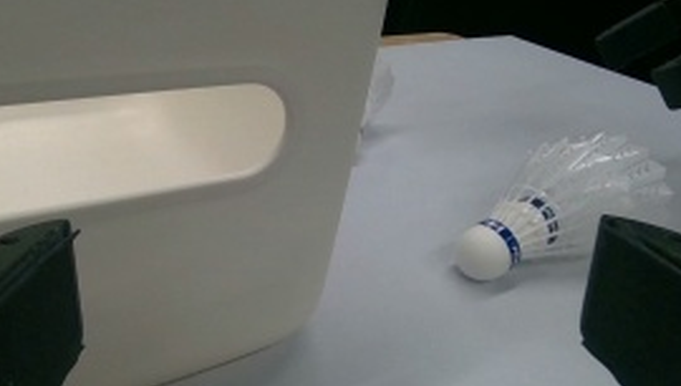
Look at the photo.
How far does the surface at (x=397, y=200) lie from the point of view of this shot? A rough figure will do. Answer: In this image, the depth of the surface at (x=397, y=200) is roughly 32 centimeters.
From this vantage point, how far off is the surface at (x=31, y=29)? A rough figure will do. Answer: The surface at (x=31, y=29) has a depth from the camera of 10 centimeters.
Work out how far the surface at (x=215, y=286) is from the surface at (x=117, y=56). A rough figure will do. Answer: The surface at (x=215, y=286) and the surface at (x=117, y=56) sit about 8 centimeters from each other.
